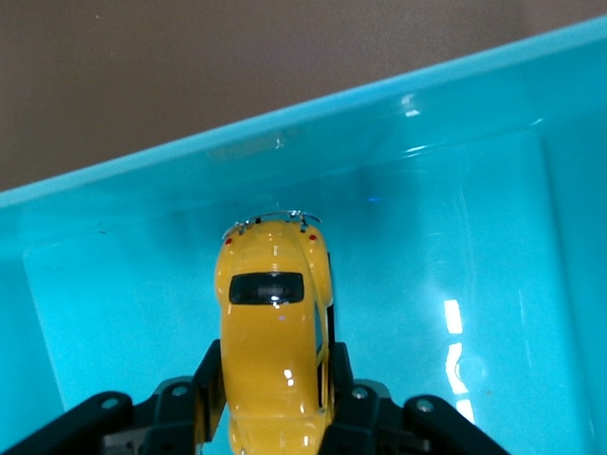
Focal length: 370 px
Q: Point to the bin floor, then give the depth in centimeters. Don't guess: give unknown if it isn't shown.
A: 456,284, 17.9 centimeters
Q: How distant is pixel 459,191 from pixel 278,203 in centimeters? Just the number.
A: 8.9
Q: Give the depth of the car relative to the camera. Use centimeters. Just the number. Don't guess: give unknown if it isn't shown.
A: 13.0
